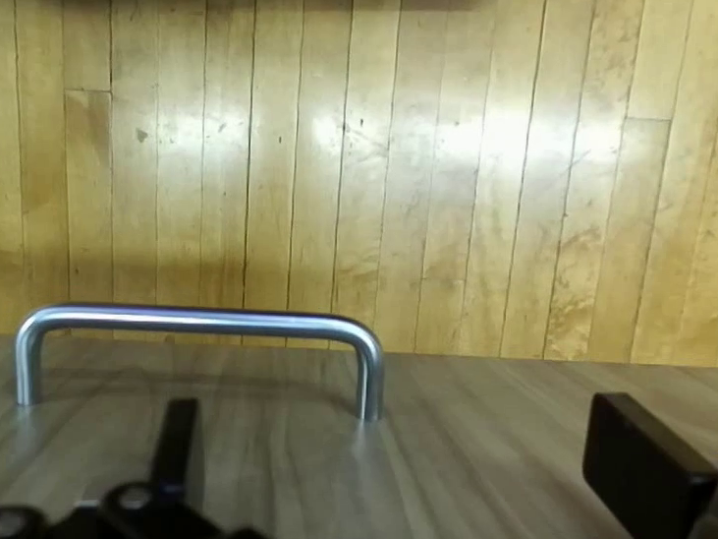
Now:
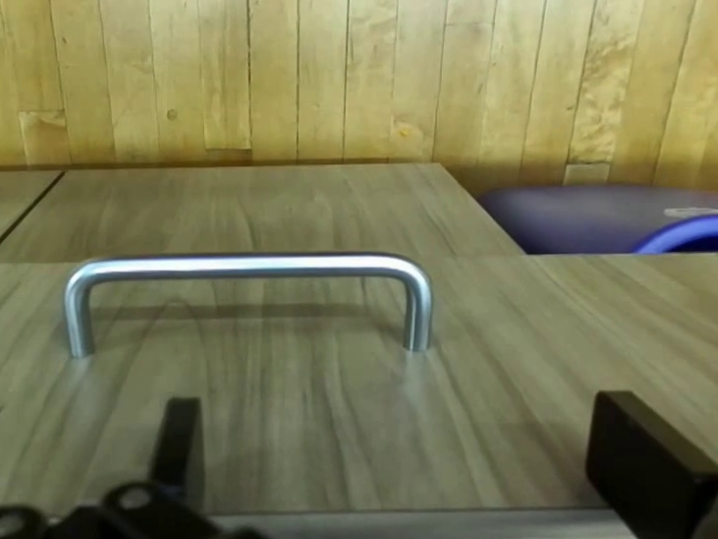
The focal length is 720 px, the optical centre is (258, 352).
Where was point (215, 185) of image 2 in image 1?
hidden
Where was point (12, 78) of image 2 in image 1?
[25, 299]
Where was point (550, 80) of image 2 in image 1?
[517, 330]
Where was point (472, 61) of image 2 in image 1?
[446, 310]
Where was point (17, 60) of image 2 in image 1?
[32, 285]
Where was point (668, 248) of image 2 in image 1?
out of view
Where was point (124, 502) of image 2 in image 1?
on the gripper
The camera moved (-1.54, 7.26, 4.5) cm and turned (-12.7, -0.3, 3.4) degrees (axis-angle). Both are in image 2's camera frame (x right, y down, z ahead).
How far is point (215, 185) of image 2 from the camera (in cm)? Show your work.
In image 1: hidden, so can't triangulate
Estimated depth ≈ 76.6 cm
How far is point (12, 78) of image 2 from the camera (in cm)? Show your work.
In image 1: (25, 299)
Lens distortion: small
Corrected for the turn = (25, 299) rotated by (12.7, 0.3, -3.4) degrees = (12, 148)
Shift in y = 148 − 78 = 70 px
Pixels from centre = 148 − 352 = -204 px
Depth = (focal length × move down − pixels from centre × move ahead) ÷ shift = (720 × 7.26 − (-204) × 4.5) ÷ 70 = (5227.2 − (-918)) ÷ 70 = 6145.2 ÷ 70 = 87.8 cm
